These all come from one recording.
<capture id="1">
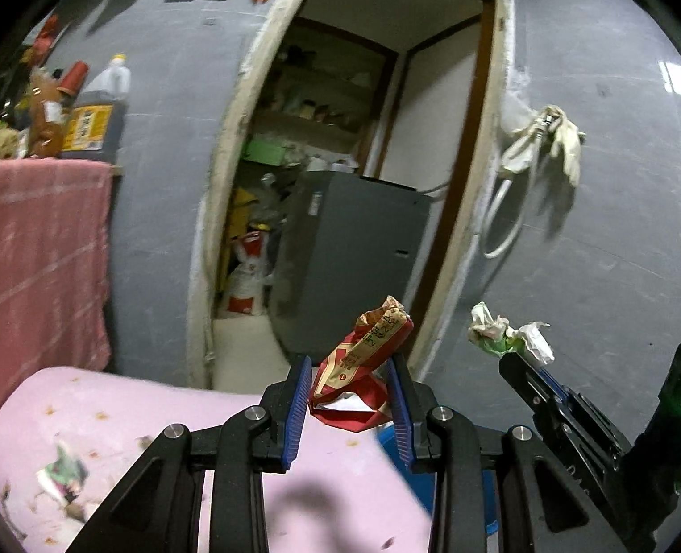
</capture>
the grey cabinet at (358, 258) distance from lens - 111 cm
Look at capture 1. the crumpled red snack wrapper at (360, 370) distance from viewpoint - 11 cm
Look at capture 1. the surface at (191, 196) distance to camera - 51 cm
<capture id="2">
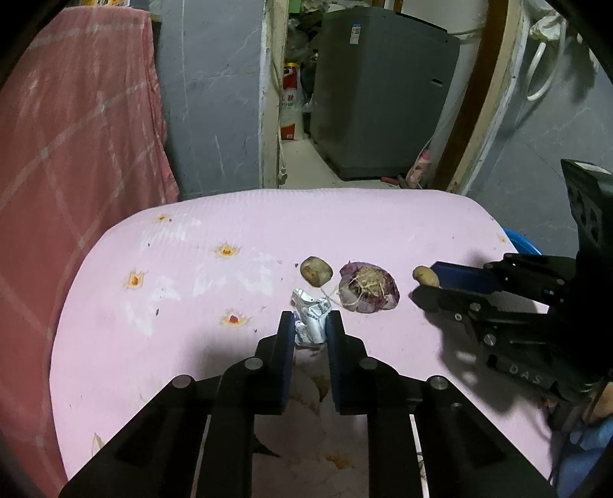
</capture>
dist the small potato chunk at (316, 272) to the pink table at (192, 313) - 8 cm
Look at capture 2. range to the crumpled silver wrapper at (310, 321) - 12 cm
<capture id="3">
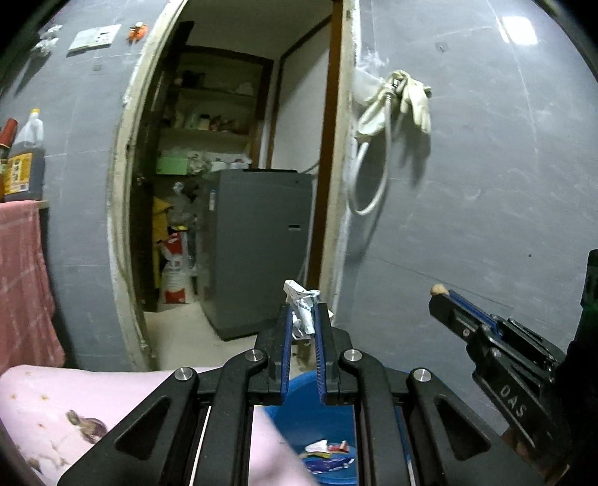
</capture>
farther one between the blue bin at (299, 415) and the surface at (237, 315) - the surface at (237, 315)
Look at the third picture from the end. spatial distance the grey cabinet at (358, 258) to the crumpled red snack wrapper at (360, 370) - 101 cm
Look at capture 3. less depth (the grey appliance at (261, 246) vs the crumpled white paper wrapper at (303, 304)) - the crumpled white paper wrapper
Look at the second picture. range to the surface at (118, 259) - 13 cm
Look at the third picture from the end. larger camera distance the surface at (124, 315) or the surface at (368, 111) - the surface at (368, 111)
